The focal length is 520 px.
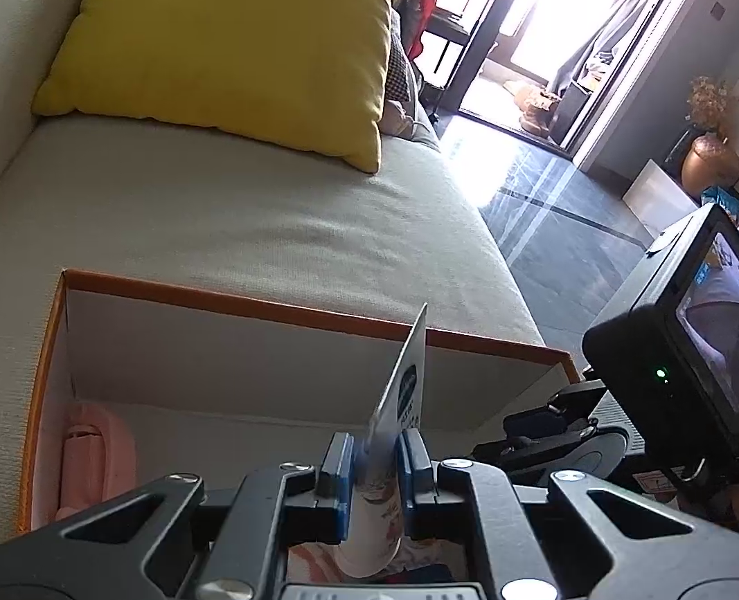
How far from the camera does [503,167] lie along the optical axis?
205.1cm

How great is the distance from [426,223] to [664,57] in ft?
7.40

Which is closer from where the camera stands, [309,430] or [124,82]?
[309,430]

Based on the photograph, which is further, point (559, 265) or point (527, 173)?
point (527, 173)

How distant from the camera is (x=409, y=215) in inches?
22.56

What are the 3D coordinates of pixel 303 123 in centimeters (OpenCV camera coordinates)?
(-7.7, -20.3, 56.2)

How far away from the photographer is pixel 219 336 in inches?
9.16

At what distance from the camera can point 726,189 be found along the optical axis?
6.466 feet

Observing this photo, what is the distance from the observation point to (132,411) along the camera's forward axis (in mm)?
265

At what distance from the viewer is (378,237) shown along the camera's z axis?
0.52m

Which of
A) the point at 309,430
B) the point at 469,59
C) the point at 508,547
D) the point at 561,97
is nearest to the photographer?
the point at 508,547

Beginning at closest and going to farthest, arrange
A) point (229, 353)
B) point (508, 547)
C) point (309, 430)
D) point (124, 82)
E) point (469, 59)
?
point (508, 547) → point (229, 353) → point (309, 430) → point (124, 82) → point (469, 59)

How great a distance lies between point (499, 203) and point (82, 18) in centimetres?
154.7

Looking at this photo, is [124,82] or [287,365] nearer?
[287,365]

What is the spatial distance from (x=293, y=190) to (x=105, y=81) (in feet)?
0.83

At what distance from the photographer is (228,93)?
0.52 metres

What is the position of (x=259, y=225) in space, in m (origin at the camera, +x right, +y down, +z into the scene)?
(-0.100, -0.068, 0.456)

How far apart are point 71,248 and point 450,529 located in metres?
0.37

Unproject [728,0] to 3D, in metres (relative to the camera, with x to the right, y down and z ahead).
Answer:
(1.772, -1.542, 1.759)

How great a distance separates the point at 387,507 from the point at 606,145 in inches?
104.42

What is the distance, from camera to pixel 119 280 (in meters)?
0.20

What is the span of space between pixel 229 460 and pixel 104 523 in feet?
0.70

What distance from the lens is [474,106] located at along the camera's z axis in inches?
95.25
